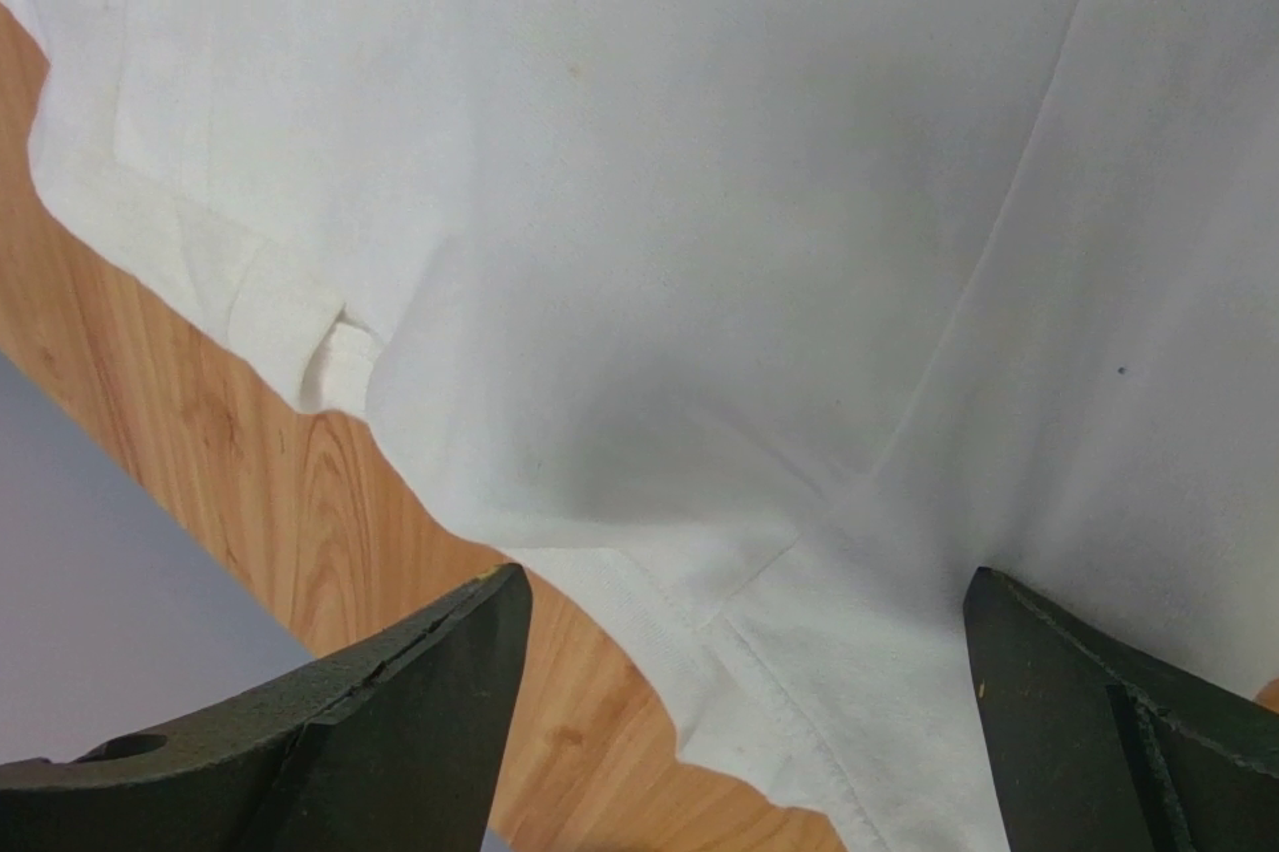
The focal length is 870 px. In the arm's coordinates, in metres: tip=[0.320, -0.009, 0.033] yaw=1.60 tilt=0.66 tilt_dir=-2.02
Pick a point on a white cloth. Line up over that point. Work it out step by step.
White cloth: at (863, 296)
Spot straight below the gripper: (805, 544)
Error right in the picture ≈ 0.004 m
Error up in the picture ≈ 0.048 m
Picture right, in the arm's axes = (cos(yaw), sin(yaw)) = (cos(1.60), sin(1.60)) = (-0.029, 1.000)
Picture up, in the arm's axes = (-sin(yaw), cos(yaw)) = (-1.000, -0.029)
Move = error right × picture right + error up × picture up = 0.004 × (-0.029, 1.000) + 0.048 × (-1.000, -0.029) = (-0.048, 0.003) m
Goal = tip + move = (0.320, -0.009) + (-0.048, 0.003) = (0.272, -0.006) m
Length of the move = √((-0.048)² + 0.003²) = 0.048 m
Lined up to begin with (within 0.02 m)? 0.048 ≥ 0.02, so no
